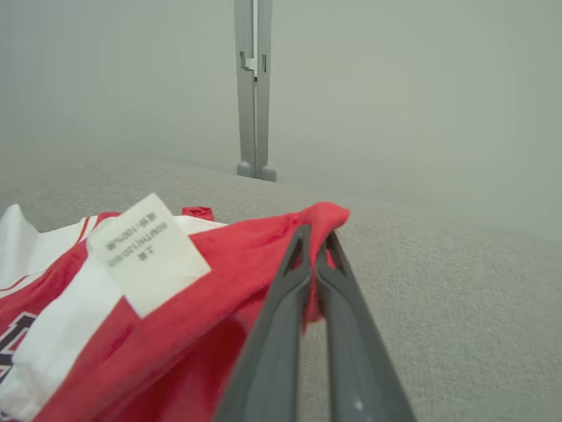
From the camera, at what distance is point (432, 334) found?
226mm

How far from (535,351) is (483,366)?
5.7cm

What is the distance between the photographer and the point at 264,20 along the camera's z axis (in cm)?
58.5

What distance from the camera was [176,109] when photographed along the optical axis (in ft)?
2.419

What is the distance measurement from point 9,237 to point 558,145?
0.898 metres

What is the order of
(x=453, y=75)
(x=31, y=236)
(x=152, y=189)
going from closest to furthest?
(x=31, y=236) → (x=152, y=189) → (x=453, y=75)

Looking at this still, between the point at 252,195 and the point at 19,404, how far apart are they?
292 mm

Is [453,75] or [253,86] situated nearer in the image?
[453,75]

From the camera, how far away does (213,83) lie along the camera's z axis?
68.1 centimetres

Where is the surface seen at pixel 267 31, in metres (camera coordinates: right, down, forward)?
(-0.027, -0.372, 0.593)

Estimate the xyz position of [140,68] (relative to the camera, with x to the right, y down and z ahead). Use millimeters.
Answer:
(-335, -341, 703)

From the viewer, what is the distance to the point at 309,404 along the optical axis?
0.178 m

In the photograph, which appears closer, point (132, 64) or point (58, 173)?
point (58, 173)

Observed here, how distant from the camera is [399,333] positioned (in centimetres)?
22.6

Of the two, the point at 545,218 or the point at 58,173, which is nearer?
the point at 58,173

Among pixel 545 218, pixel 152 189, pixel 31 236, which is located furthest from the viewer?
pixel 545 218

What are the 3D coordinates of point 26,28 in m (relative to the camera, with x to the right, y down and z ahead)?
(-0.626, -0.449, 0.716)

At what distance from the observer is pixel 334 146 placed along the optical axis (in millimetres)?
684

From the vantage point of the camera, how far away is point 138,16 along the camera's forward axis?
641 millimetres

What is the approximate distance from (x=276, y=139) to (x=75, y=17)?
1.767 feet

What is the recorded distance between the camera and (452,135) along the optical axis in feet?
1.979

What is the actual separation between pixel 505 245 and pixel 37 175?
2.037 ft
